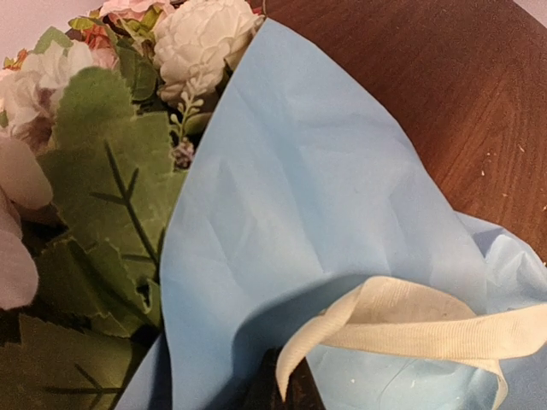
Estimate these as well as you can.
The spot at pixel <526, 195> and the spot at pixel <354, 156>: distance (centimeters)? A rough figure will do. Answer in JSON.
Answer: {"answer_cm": 19}
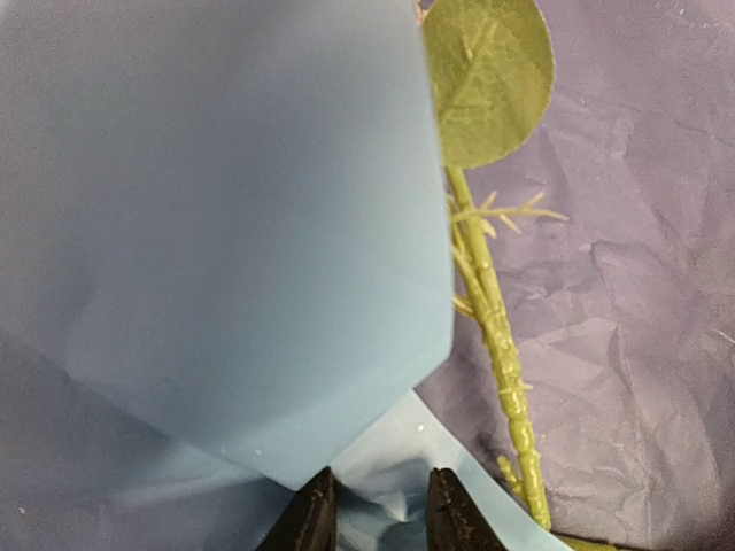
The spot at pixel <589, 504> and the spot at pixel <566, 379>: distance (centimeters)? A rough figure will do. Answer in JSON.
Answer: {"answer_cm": 4}
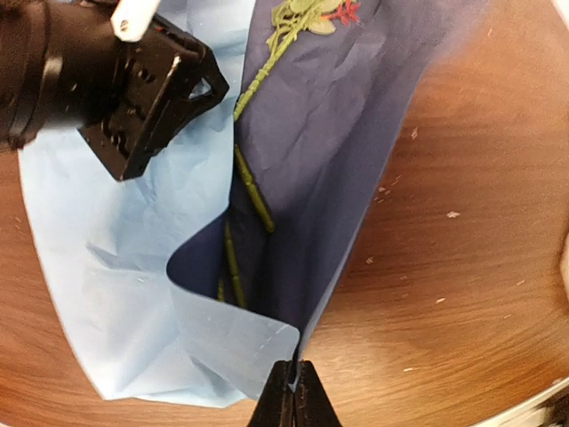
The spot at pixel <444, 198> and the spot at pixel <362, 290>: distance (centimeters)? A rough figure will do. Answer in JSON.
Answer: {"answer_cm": 9}
